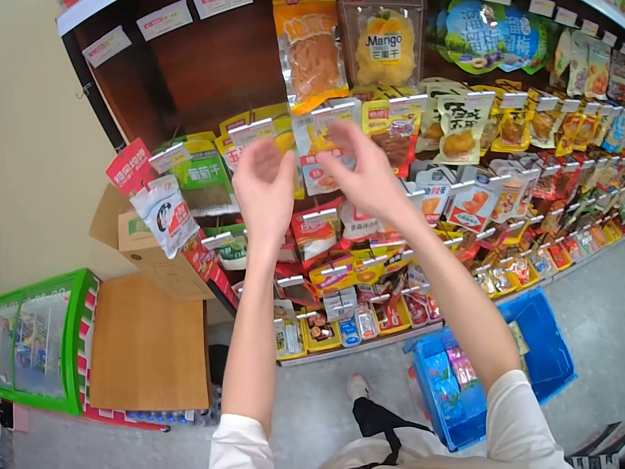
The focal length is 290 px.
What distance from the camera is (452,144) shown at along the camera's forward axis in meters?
0.642

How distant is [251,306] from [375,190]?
0.653 ft

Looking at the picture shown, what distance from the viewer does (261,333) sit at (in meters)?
0.342

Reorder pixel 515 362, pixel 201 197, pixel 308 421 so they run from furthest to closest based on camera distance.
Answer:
pixel 308 421
pixel 201 197
pixel 515 362

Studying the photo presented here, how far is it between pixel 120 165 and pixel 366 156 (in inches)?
17.73

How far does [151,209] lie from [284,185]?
37.5 centimetres

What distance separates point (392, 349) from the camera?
4.862ft

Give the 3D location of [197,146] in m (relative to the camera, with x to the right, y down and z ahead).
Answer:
(-0.248, -0.189, 0.573)

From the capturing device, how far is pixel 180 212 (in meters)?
0.610

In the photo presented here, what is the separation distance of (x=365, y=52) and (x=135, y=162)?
1.635 ft

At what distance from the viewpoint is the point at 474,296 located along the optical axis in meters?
0.301

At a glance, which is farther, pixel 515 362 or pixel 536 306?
pixel 536 306

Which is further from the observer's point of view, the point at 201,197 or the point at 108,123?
the point at 201,197

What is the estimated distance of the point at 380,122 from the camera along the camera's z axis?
0.582 m

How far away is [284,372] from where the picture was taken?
146.3 cm

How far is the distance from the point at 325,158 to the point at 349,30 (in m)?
0.316

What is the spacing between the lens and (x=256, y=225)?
1.090ft

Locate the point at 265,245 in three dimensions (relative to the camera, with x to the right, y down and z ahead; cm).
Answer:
(-5.4, 1.2, 32.9)

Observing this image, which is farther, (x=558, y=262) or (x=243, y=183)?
(x=558, y=262)

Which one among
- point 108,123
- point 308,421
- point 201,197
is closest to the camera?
point 108,123

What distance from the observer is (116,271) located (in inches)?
43.41

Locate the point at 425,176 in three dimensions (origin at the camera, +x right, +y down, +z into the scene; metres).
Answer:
(0.340, -0.175, 0.823)

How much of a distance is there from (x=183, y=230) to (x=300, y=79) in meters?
0.411
